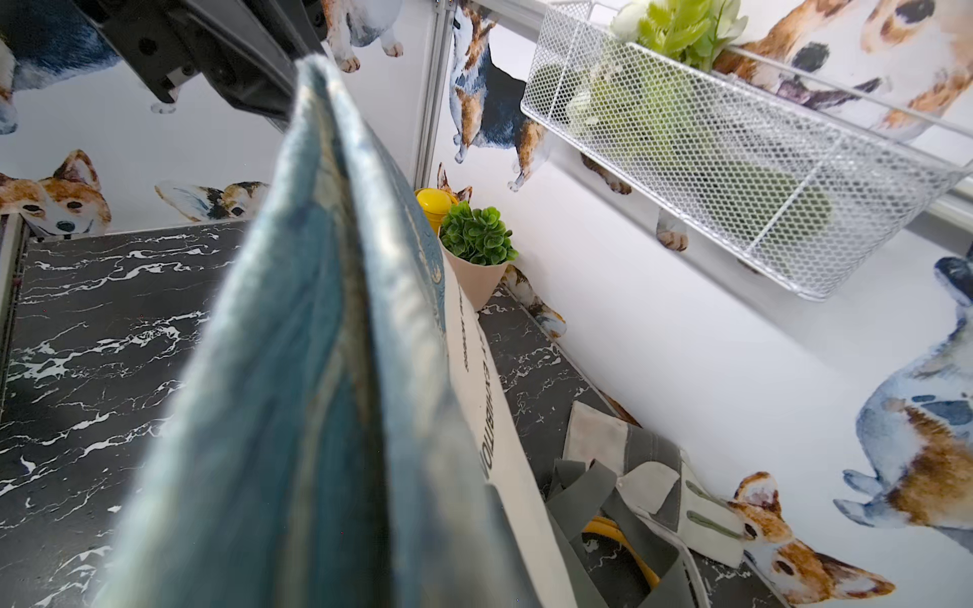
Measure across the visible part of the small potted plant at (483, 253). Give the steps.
True size ≈ 14.4 cm
Edge pixels: (455, 205), (499, 281)
Size in pixels = √((499 − 455)² + (281 − 205)²) = 88 px
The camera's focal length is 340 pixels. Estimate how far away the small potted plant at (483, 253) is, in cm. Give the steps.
Depth = focal length × true size / size in pixels = 340 × 14.4 / 88 = 55.6 cm
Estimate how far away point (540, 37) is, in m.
0.410
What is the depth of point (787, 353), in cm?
40.1
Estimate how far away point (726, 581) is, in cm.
42.8
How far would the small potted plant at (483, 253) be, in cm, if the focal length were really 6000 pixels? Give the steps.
Depth = focal length × true size / size in pixels = 6000 × 14.4 / 88 = 981.8 cm
